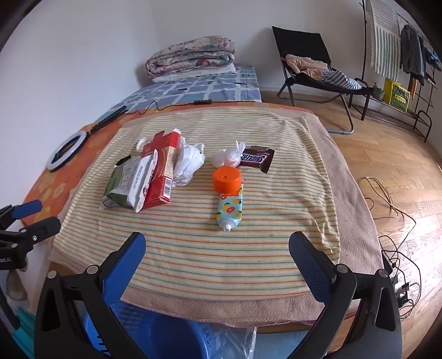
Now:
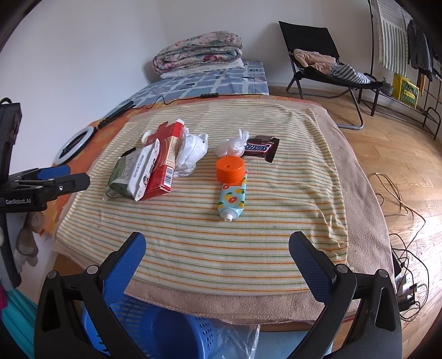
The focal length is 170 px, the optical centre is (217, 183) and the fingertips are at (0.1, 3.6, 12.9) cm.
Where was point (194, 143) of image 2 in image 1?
[191, 154]
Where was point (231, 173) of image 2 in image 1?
[228, 184]
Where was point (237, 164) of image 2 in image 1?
[234, 175]
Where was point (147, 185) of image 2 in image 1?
[146, 196]
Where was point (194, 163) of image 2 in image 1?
[191, 174]
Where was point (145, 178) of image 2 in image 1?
[144, 189]
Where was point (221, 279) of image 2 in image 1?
[223, 285]
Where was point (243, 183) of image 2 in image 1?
[240, 193]
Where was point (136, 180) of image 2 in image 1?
[135, 191]
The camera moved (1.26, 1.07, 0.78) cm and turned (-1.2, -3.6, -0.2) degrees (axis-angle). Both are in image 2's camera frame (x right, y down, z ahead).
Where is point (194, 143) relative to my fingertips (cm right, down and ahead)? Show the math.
Match in image 1: (191, 154)
Lens distortion: small
Without the rotation = (191, 154) rotated by (1.2, 3.6, 0.2) degrees = (202, 150)
Disparity in x = 202 - 194 = 8 px, too small to triangulate
Estimated depth ≈ 25.4 cm
Right of the camera ≈ -3.5 cm
Down from the camera ≈ -6.2 cm
Offset = (right, down, depth) - fingertips = (-3.5, -6.2, 25.4) - (0.1, 3.6, 12.9) = (-3.6, -9.8, 12.5) cm
Between the fingers? no
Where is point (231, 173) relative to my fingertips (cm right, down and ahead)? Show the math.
Match in image 1: (228, 184)
Lens distortion: small
Without the rotation = (228, 184) rotated by (1.2, 3.6, 0.2) degrees = (239, 180)
Disparity in x = 239 - 231 = 8 px, too small to triangulate
Estimated depth ≈ 24.6 cm
Right of the camera = (x - centre x) * depth / focal length = (231 - 217) * 24.6 / 170 = 2.0 cm
Down from the camera = (y - centre y) * depth / focal length = (173 - 183) * 24.6 / 170 = -1.4 cm
Offset = (right, down, depth) - fingertips = (2.0, -1.4, 24.6) - (0.1, 3.6, 12.9) = (1.9, -5.0, 11.7) cm
Between the fingers? no
